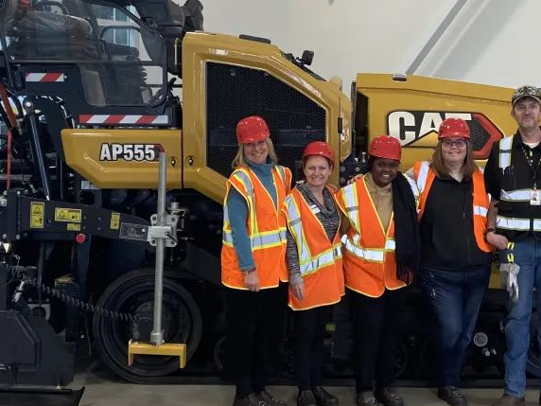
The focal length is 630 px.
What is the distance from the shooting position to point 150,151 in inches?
154

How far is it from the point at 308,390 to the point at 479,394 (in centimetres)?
119

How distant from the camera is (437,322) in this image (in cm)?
373

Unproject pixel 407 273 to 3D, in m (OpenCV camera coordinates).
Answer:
(0.77, 0.40, 3.53)

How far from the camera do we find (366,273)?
3533 millimetres

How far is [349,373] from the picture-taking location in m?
4.28

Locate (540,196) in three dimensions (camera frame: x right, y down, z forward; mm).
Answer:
(1514, -37, 3477)

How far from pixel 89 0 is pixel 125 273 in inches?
71.7

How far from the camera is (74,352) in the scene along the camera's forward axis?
161 inches

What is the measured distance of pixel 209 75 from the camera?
386 cm

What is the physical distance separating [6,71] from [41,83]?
0.32m

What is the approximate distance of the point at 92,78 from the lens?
397 centimetres

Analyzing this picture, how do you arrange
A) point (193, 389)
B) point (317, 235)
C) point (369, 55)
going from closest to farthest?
point (317, 235)
point (193, 389)
point (369, 55)

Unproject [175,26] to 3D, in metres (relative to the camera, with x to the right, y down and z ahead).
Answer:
(-0.62, -1.15, 4.11)

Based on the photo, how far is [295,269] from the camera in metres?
3.45

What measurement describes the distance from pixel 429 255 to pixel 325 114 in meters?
1.07

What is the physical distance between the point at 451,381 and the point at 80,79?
295 cm

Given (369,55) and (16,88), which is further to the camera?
(369,55)

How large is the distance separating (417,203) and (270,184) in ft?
2.86

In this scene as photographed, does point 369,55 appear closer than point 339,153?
No

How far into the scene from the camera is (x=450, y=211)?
3.57m

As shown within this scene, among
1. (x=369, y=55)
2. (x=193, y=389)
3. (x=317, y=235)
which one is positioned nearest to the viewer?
(x=317, y=235)

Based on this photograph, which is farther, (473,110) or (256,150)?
(473,110)
